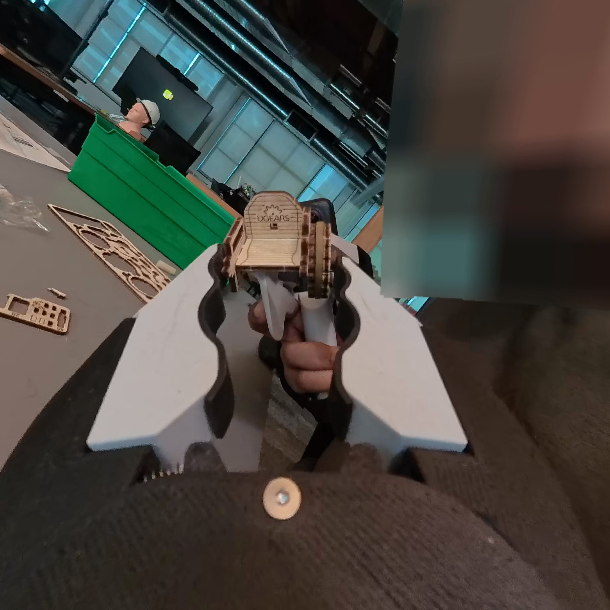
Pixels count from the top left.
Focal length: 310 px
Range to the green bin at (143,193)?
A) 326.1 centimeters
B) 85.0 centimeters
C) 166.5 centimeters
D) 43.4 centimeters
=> D) 43.4 centimeters
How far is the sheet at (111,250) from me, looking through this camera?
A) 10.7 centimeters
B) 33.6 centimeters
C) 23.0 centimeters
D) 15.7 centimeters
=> B) 33.6 centimeters
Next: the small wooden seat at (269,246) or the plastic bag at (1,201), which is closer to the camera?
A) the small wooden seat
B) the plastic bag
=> A) the small wooden seat
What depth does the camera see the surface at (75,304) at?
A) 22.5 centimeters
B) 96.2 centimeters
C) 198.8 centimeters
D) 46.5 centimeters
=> A) 22.5 centimeters
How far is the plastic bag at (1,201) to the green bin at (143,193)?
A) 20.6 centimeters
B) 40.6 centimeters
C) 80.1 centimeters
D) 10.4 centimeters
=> A) 20.6 centimeters
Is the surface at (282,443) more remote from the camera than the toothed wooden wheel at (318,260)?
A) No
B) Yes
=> B) Yes
